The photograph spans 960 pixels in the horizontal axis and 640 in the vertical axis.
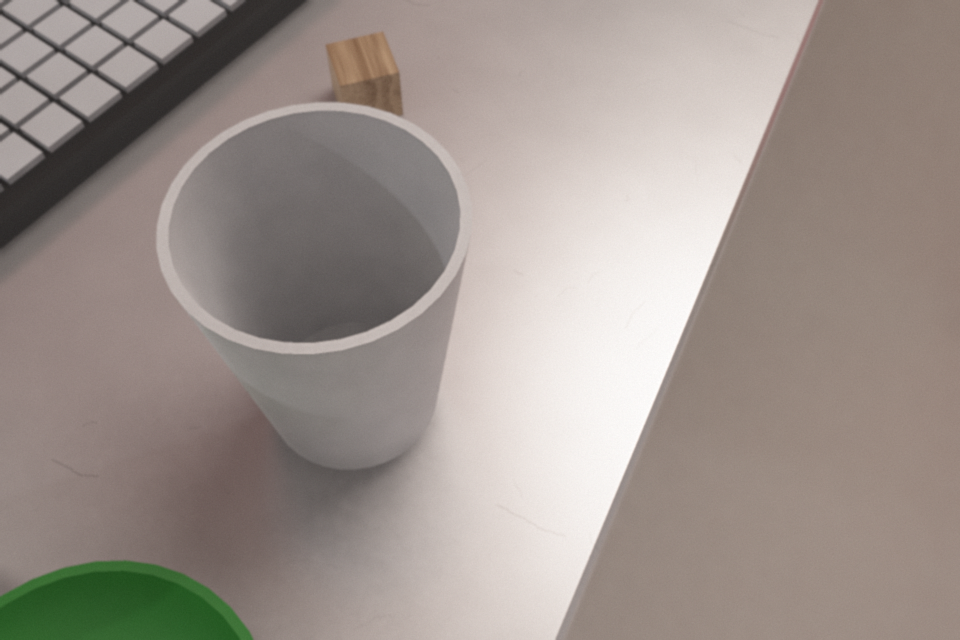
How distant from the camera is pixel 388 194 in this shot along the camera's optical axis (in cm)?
29.9

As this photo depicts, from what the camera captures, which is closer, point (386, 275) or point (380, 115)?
point (380, 115)

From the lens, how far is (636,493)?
4.322 ft

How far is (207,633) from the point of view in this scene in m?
0.285

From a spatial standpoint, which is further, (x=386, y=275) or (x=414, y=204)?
(x=386, y=275)

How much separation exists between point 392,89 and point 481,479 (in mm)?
159

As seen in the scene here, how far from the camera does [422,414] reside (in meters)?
0.314

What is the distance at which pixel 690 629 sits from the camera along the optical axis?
122.6cm

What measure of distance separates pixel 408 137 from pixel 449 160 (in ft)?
0.050

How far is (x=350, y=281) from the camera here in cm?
33.4

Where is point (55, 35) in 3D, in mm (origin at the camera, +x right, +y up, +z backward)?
(-169, 113, -406)

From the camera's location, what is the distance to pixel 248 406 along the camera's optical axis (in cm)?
33.8

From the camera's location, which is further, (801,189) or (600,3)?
(801,189)

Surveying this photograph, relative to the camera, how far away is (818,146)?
1629 millimetres

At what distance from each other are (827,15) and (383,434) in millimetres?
1715

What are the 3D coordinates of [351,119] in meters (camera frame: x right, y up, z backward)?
(-0.035, 0.055, -0.281)

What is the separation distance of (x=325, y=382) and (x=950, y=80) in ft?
5.646

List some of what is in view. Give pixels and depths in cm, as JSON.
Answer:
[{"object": "cup", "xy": [323, 269], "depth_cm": 32.8}]
